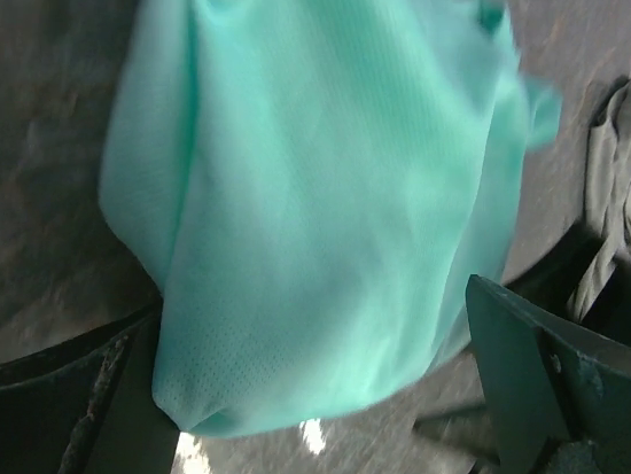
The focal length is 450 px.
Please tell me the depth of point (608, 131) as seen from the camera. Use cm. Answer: 47.0 centimetres
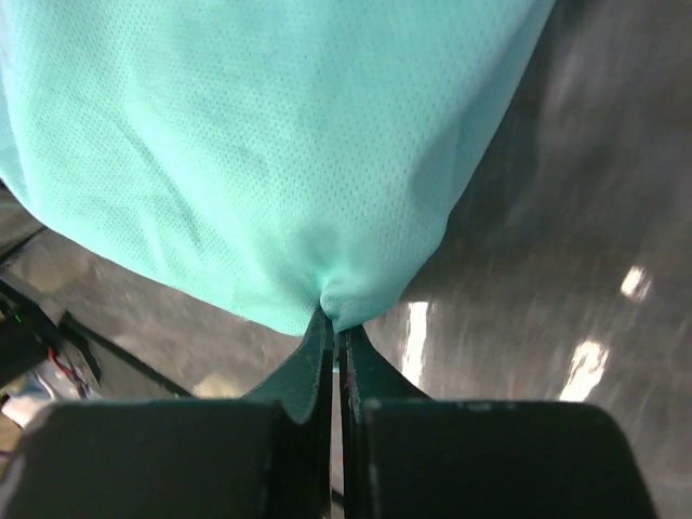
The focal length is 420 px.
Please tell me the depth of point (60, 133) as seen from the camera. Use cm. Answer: 14.9 centimetres
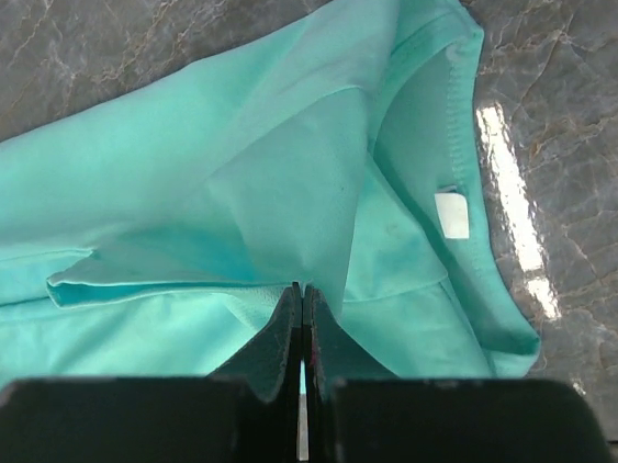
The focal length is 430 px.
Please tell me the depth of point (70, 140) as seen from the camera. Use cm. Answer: 29.9 centimetres
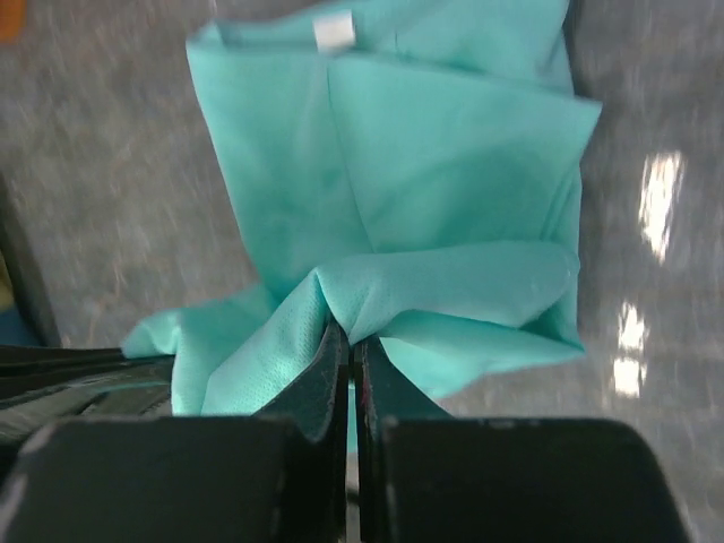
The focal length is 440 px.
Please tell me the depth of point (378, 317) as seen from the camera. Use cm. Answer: 13.3 centimetres
